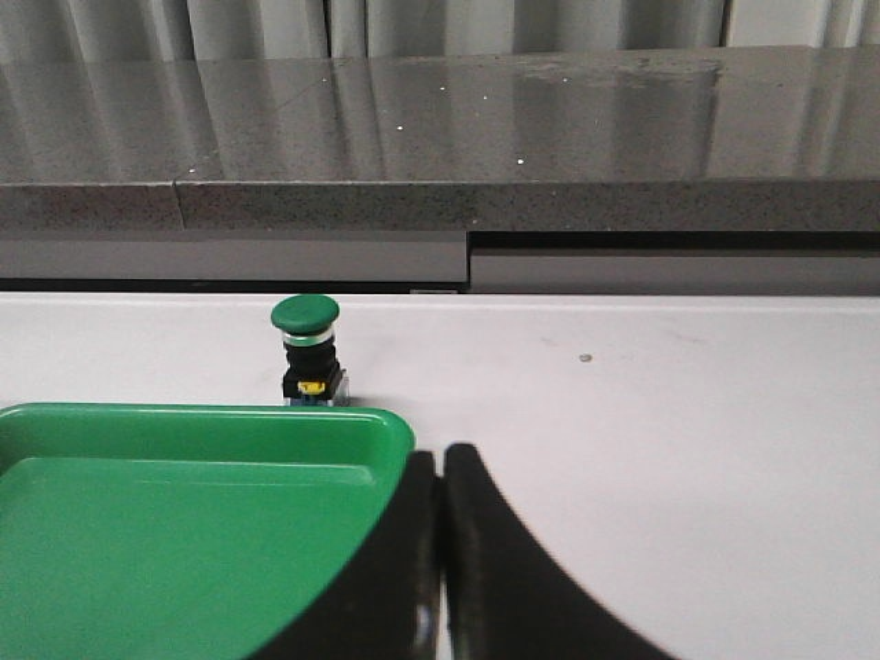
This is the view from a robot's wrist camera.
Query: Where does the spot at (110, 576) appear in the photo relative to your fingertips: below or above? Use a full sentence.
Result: The spot at (110, 576) appears below the fingertips in the photo.
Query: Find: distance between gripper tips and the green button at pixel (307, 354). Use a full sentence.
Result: The straight-line distance between the gripper tips and the green button at pixel (307, 354) is 27.3 centimeters.
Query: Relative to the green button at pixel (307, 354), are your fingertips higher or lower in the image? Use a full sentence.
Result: The fingertips are lower in the image.
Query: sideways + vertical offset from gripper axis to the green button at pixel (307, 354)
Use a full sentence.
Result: To line the gripper up with the green button at pixel (307, 354) in its own frame, it should move 7.7 centimeters to the left and 8.3 centimeters down.
